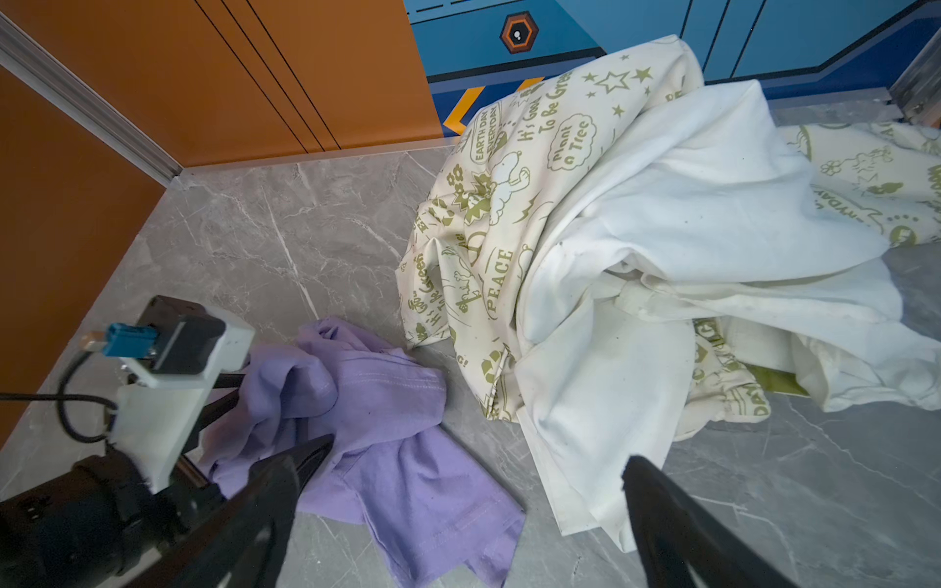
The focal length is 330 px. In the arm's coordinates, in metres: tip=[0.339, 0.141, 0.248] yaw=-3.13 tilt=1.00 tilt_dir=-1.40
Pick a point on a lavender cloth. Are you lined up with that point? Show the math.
Lavender cloth: pixel (397, 478)
Where the gripper would land if lowered straight down: (523, 480)
Error right in the image: about -0.111 m
Error up in the image: about 0.002 m
Image right, in the arm's axes = (cos(yaw), sin(yaw)) = (cos(-3.13), sin(-3.13)) = (-1.000, -0.012)
Image up, in the arm's axes = (-sin(yaw), cos(yaw)) = (0.012, -1.000)
Move = error right * image right + error up * image up = -0.111 * (-1.000, -0.012) + 0.002 * (0.012, -1.000) = (0.111, -0.001) m
New position = tip + move = (0.339, 0.141) + (0.111, -0.001) = (0.450, 0.140) m
Distance to move = sqrt(0.111^2 + (-0.001)^2) = 0.111 m
Lined up (within 0.02 m)? 0.111 >= 0.02, so no
